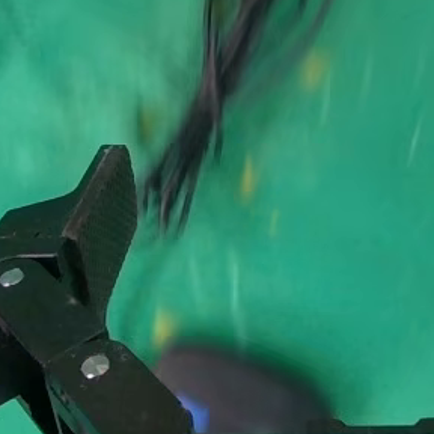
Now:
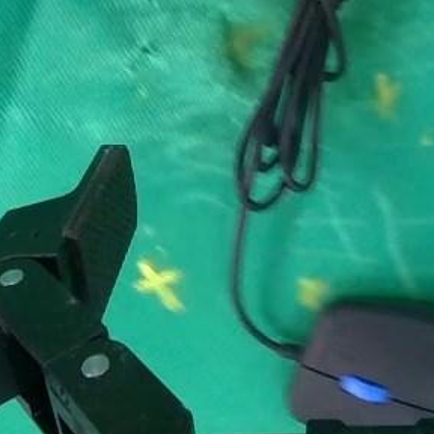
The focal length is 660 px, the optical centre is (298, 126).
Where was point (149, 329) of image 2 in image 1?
hidden
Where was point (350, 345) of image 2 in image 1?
[184, 378]
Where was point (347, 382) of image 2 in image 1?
hidden
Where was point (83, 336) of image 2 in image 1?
on the gripper
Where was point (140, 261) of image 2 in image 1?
hidden
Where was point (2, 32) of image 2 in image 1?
out of view
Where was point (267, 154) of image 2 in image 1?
[150, 204]
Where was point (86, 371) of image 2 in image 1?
on the gripper
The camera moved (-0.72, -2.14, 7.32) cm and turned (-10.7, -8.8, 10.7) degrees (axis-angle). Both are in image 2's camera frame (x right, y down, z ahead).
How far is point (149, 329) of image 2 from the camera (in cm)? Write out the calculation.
In image 1: hidden, so can't triangulate
Estimated depth ≈ 22.7 cm
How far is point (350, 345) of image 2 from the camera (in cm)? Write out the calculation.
In image 1: (184, 378)
Lens distortion: small
Corrected for the turn = (184, 378) rotated by (10.7, 8.8, -10.7) degrees = (324, 250)
Disparity in y = 250 - 345 = -95 px
Pixels from centre = 250 - 126 = 124 px
Depth = (focal length · move down - pixels from centre · move ahead) / disparity = (660 · (-2.14) - 124 · 7.32) / (-95) = (-1412.4 - 907.68) / (-95) = -2320.08 / (-95) = 24.4 cm
